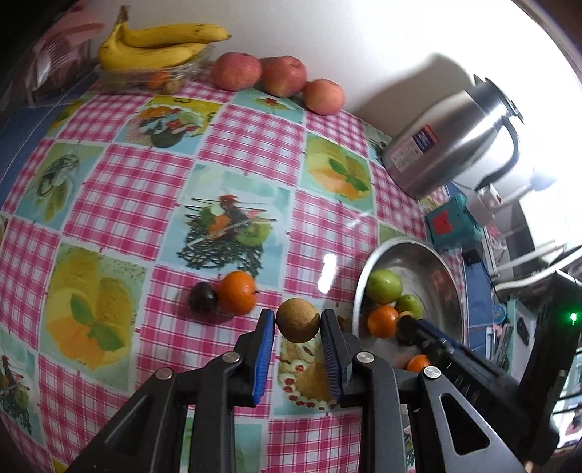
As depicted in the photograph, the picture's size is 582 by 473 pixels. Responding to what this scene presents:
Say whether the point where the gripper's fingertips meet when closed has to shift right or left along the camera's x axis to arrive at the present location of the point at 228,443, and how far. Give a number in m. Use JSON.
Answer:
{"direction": "left", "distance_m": 0.017}

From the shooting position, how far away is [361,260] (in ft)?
0.858

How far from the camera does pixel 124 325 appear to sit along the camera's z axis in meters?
0.143

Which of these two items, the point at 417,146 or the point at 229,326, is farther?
the point at 417,146

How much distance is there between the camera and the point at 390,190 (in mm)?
334

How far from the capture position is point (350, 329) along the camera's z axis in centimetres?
22.7

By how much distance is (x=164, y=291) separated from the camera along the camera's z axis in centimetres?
16.8

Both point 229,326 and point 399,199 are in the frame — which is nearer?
point 229,326

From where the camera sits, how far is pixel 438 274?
0.291m

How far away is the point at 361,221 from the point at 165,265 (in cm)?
23.5

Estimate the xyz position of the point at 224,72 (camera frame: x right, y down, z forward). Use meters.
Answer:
(-0.105, -0.272, 0.235)

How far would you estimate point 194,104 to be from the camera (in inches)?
9.38

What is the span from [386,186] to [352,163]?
0.231ft

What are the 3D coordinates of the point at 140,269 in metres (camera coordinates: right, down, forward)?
(-0.137, 0.011, 0.164)

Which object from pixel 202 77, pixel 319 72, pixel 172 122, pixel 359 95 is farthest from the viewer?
pixel 359 95

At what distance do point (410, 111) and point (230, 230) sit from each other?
0.438m

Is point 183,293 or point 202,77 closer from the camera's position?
point 183,293

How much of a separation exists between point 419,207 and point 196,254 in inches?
14.73

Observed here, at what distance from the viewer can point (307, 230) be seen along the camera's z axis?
243 millimetres

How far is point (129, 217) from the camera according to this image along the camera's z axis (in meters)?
0.171

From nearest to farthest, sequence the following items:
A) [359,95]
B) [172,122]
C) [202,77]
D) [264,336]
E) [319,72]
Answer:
[264,336] < [172,122] < [202,77] < [319,72] < [359,95]

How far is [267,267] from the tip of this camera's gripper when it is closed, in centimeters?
8.9

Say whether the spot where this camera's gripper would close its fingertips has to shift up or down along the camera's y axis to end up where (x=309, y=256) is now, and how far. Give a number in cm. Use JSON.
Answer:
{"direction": "up", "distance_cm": 3.5}

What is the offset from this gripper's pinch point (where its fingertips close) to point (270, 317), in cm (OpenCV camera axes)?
(-1.2, -0.4, -2.2)

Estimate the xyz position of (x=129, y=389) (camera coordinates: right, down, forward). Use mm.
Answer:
(-140, 113, 125)

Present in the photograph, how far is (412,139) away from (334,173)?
0.518 ft

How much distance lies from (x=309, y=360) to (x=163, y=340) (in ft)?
0.446
